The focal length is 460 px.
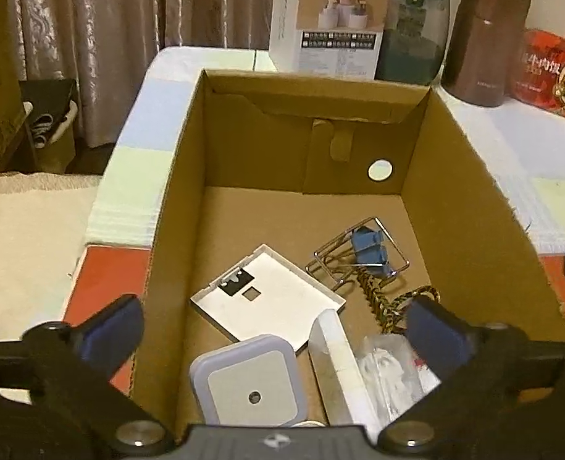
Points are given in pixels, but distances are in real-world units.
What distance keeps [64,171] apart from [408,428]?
5.431 ft

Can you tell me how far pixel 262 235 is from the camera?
423 mm

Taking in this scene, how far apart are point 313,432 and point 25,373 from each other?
0.060 m

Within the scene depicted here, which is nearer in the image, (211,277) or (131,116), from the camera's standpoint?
(211,277)

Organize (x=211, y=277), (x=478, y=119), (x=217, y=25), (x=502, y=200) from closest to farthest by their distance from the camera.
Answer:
(x=502, y=200)
(x=211, y=277)
(x=478, y=119)
(x=217, y=25)

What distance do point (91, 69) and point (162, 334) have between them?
157.9cm

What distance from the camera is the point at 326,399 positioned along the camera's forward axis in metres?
0.291

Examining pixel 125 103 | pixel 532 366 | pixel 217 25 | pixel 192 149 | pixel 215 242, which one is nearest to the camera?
pixel 532 366

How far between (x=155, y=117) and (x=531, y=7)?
32.93 inches

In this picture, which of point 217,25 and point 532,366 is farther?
point 217,25

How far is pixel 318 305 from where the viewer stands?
36.8 centimetres

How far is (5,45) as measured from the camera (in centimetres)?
95.3

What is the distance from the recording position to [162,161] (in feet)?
1.604

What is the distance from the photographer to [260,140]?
1.404 ft

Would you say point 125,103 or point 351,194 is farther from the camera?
point 125,103

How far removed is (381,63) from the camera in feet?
2.145

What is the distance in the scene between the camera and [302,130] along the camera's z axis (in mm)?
420

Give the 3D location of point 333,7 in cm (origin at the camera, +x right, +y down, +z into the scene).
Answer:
(6.9, -29.2, 55.7)

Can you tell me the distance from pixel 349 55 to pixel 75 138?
1431 mm

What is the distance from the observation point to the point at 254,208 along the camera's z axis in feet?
1.464

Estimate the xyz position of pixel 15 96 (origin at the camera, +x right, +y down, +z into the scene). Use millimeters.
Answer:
(-726, -346, 1061)

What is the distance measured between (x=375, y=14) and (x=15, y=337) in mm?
706

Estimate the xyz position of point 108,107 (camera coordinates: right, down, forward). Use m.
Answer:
(-0.673, -0.465, 1.652)
